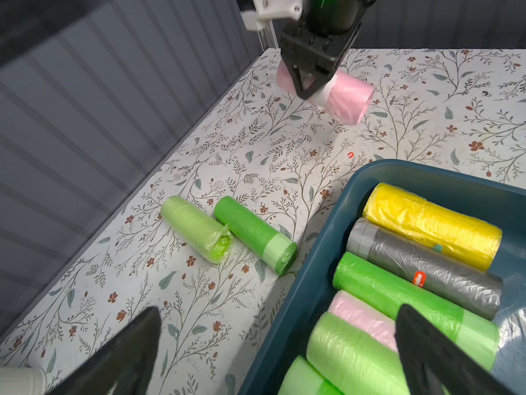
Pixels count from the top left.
Straight-line range from the fingertips to the pale green roll at (204, 233): 277 millimeters.
The gap between the jaw tips and the pink roll at (348, 307) is about 180 millimeters.
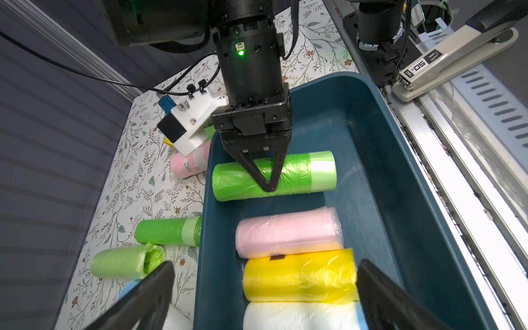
Straight-line range from the fingertips to the dark teal storage box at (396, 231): 187 millimeters.
The gap between the jaw tips and the yellow roll at (316, 276) is about 120 millimeters.
